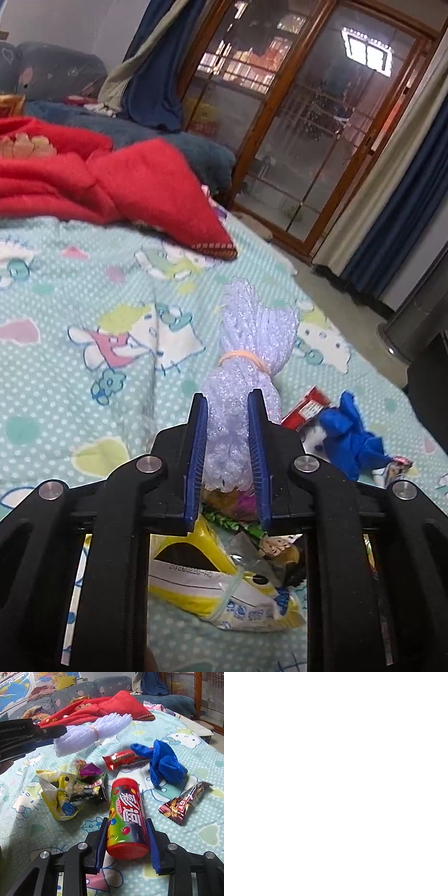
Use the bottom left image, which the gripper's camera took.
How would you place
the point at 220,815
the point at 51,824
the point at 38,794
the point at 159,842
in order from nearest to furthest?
the point at 159,842
the point at 220,815
the point at 51,824
the point at 38,794

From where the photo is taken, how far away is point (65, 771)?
23.9cm

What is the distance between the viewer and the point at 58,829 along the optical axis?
150 millimetres

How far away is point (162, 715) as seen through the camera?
0.385m

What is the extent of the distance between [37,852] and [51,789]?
0.090 m

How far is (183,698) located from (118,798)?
217.3cm

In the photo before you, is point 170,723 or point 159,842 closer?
point 159,842

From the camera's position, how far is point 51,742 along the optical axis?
170mm

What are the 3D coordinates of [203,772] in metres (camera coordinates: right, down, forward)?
(0.147, -0.021, 0.169)

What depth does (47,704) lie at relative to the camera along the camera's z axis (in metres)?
1.779

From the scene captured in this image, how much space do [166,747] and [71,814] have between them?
6.50 inches

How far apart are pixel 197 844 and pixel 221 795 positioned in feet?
0.282

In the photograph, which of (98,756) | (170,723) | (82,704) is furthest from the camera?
(82,704)

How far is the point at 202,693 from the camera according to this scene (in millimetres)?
1372

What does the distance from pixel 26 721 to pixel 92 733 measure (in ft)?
0.357

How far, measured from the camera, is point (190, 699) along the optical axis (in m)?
1.459

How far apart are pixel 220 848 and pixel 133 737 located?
28.4cm

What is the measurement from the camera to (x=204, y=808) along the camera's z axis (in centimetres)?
12.7

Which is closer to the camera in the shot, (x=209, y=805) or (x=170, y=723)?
(x=209, y=805)

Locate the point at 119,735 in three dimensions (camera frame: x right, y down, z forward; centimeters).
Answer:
(1.5, -12.3, 31.1)

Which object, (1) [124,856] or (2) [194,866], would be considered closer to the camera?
(2) [194,866]

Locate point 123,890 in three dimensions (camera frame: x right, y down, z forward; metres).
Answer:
(0.007, 0.093, 0.085)

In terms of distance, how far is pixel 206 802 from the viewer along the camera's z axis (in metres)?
0.131
